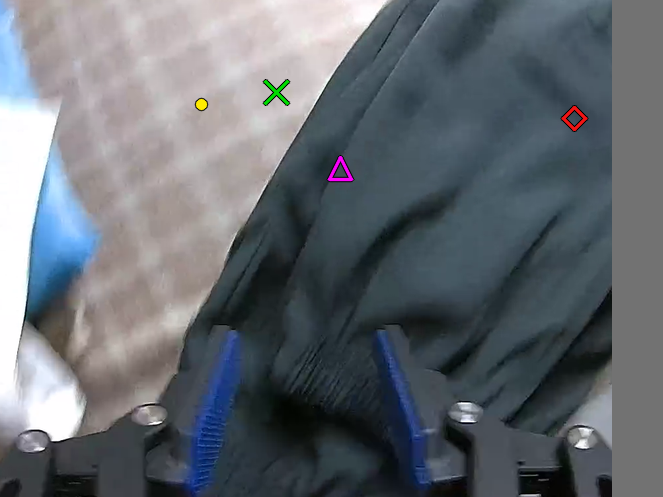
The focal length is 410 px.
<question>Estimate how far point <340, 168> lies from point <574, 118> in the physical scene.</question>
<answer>approximately 0.138 metres</answer>
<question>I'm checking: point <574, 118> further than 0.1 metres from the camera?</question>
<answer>yes</answer>
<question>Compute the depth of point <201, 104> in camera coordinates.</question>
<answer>approximately 0.197 metres</answer>
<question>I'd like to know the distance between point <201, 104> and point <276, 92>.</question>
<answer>approximately 0.040 metres</answer>
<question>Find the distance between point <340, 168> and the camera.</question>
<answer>approximately 0.179 metres</answer>
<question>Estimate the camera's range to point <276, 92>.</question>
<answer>approximately 0.196 metres</answer>
